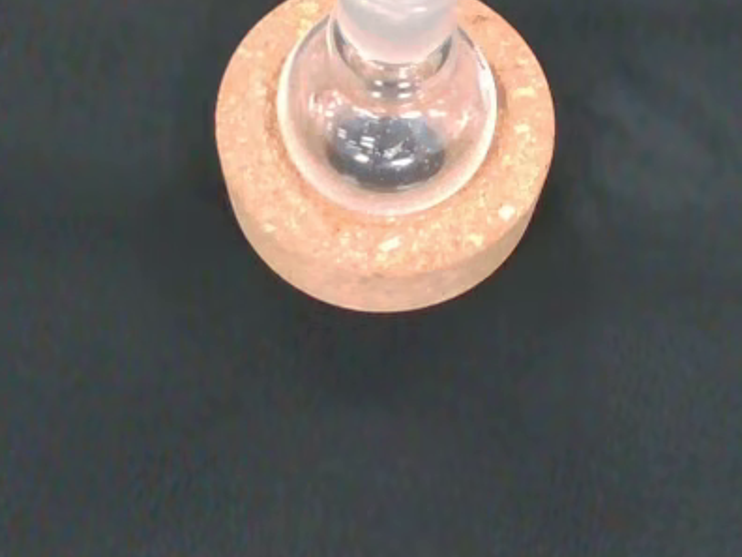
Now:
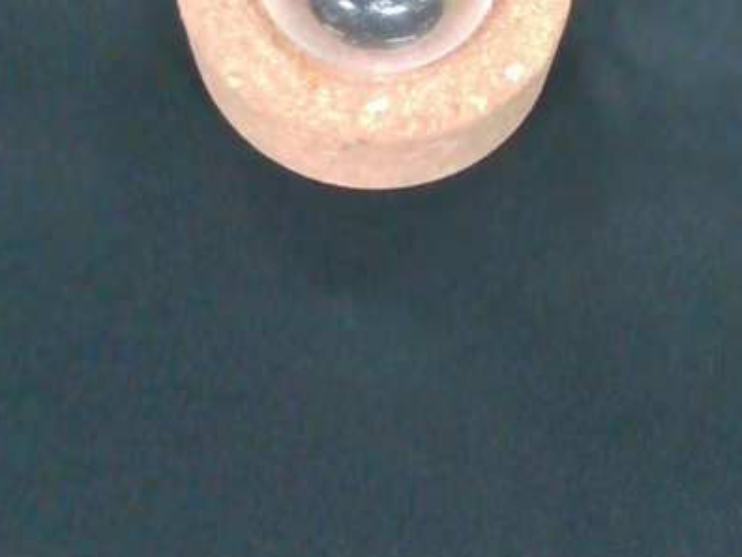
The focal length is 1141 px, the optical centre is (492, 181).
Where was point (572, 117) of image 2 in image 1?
[557, 244]
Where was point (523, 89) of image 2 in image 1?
[514, 226]
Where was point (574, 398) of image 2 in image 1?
[564, 493]
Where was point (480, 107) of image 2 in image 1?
[477, 244]
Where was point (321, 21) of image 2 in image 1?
[341, 172]
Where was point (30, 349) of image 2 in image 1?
[93, 461]
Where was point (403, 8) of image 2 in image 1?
[410, 160]
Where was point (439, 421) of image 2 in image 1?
[447, 516]
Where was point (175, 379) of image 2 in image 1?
[217, 484]
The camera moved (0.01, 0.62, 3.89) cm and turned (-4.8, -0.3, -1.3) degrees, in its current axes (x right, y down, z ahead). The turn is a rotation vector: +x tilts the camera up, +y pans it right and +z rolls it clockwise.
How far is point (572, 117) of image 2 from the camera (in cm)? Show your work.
Same point in image 1: (557, 244)
Lens distortion: small
Corrected for the turn = (557, 244) rotated by (4.8, 0.3, 1.3) degrees = (563, 150)
Shift in y = 150 - 117 = 33 px
Pixels from centre = 150 - 181 = -31 px
Depth = (focal length · move down - pixels from centre · move ahead) / shift = (1141 · 0.62 - (-31) · 3.89) / 33 = (707.42 - (-120.59)) / 33 = 828.01 / 33 = 25.1 cm
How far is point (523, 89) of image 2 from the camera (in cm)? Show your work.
Same point in image 1: (514, 226)
Lens distortion: small
Corrected for the turn = (514, 226) rotated by (4.8, 0.3, 1.3) degrees = (520, 131)
Shift in y = 131 - 89 = 42 px
Pixels from centre = 131 - 181 = -50 px
Depth = (focal length · move down - pixels from centre · move ahead) / shift = (1141 · 0.62 - (-50) · 3.89) / 42 = (707.42 - (-194.5)) / 42 = 901.92 / 42 = 21.5 cm
